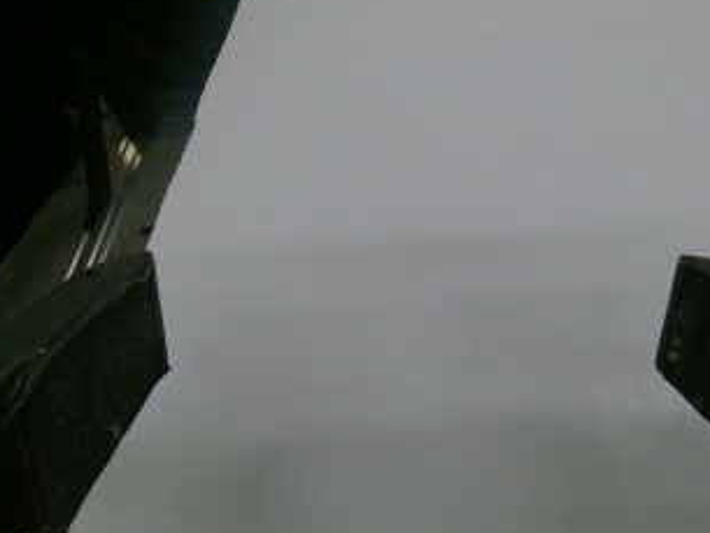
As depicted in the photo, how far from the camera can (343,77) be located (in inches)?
8.86

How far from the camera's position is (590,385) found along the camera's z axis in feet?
0.411

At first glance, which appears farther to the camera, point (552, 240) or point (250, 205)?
point (250, 205)

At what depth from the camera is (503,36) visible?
8.98 inches

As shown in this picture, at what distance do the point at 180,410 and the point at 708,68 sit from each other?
22.6 centimetres

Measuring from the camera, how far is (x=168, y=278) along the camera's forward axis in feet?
0.550

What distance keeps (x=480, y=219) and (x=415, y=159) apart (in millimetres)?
38

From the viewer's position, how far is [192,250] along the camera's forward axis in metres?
0.173

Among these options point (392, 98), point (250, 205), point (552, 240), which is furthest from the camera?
point (392, 98)

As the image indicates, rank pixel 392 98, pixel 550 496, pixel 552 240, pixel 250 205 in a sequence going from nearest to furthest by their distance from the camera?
1. pixel 550 496
2. pixel 552 240
3. pixel 250 205
4. pixel 392 98

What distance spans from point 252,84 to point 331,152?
66mm

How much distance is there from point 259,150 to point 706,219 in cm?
15.6

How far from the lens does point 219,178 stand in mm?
195

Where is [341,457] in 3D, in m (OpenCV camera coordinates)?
(-0.003, 0.047, 0.124)

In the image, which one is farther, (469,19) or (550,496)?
(469,19)

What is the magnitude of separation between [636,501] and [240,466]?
9.1 cm

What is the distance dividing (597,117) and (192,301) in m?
0.158

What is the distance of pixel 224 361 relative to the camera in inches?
5.70

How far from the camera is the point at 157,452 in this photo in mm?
131

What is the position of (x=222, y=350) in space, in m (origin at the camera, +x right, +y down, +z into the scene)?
(-0.039, 0.024, 0.147)

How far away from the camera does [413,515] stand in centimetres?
11.3

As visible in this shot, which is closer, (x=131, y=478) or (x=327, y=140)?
(x=131, y=478)

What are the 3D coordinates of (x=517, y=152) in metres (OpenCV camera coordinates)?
(0.058, -0.041, 0.180)
